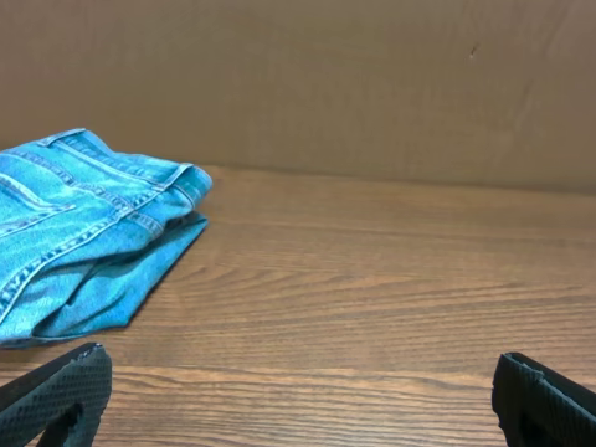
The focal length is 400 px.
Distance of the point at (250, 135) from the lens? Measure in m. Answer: About 0.590 meters
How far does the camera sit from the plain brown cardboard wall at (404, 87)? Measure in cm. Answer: About 55.1 centimeters
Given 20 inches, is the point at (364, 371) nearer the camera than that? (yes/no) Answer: Yes
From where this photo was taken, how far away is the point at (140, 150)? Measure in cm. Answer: About 60.1 centimeters
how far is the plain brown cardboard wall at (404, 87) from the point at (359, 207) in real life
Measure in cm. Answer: About 17.8 centimeters
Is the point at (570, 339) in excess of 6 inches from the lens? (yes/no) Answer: Yes
